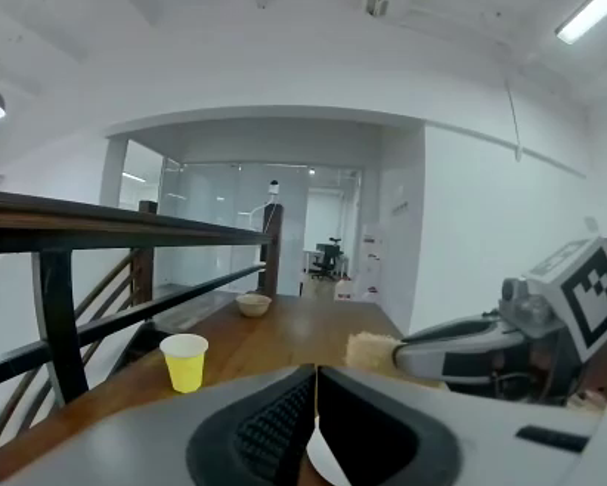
Query: Give me the range from the camera to the surface at (318, 204).
A: 4.87 meters
B: 2.87 meters
C: 0.99 meters
D: 1.69 meters
Result: A
Query: Which of these two is further from the camera: the surface at (369, 144), the surface at (331, 217)?
A: the surface at (331, 217)
B: the surface at (369, 144)
Result: A
Query: Find the distance between the surface at (356, 154) and the camera.
A: 6.14 meters
B: 3.49 meters
Result: B
Query: the camera and the surface at (304, 164) more than 7.9 meters apart?
A: No
B: Yes
Result: A
Query: Now find how far the surface at (331, 217) is from the surface at (318, 204).
A: 0.42 meters
B: 0.93 meters
Result: A
Query: What depth would a depth sensor at the camera report for the surface at (306, 138)?
A: 5.72 meters
B: 3.52 meters
Result: B
Query: distance camera the surface at (281, 266)
A: 10.77 meters
B: 18.15 meters
C: 6.39 meters
D: 3.79 meters
Result: D
